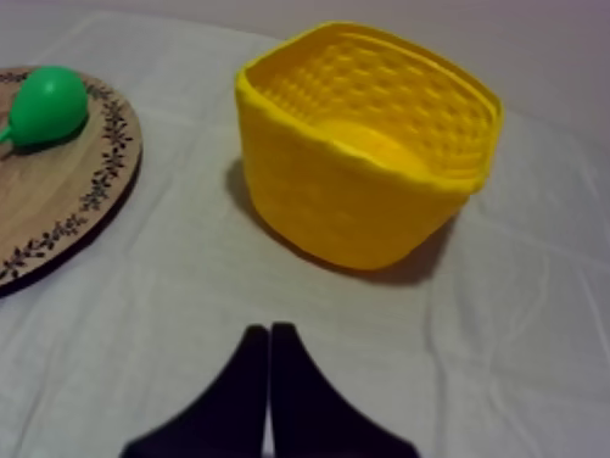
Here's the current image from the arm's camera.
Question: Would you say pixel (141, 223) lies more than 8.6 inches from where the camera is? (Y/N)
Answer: Y

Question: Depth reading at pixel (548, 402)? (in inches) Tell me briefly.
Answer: From where the picture was taken, pixel (548, 402) is about 12.1 inches away.

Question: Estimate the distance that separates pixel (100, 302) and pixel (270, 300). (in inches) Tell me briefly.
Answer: The distance from pixel (100, 302) to pixel (270, 300) is 4.5 inches.

